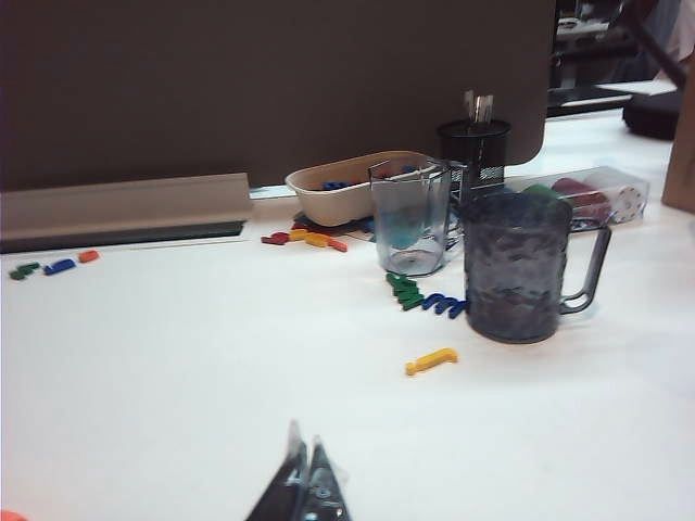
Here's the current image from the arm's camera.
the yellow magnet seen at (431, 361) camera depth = 36.4 cm.
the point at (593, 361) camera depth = 35.5 cm.
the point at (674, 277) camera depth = 44.7 cm.
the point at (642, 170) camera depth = 70.4 cm.
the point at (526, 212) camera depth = 36.1 cm.
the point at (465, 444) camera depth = 29.8 cm.
